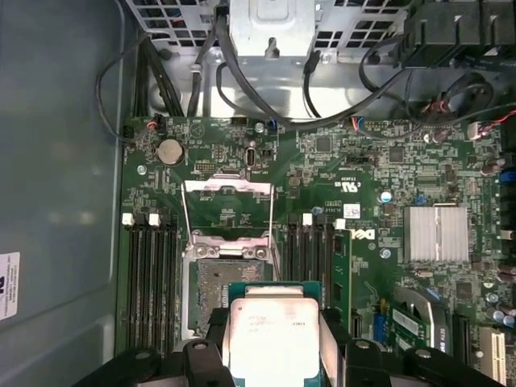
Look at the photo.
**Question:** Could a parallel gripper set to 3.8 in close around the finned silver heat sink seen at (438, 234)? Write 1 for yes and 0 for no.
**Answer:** 1

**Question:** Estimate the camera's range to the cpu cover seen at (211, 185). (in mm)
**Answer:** 255

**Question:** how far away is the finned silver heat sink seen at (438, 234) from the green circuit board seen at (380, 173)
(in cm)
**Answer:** 6.2

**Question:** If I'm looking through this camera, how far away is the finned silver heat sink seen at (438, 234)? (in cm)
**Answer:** 24.0

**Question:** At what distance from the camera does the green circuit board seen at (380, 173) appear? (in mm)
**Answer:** 254

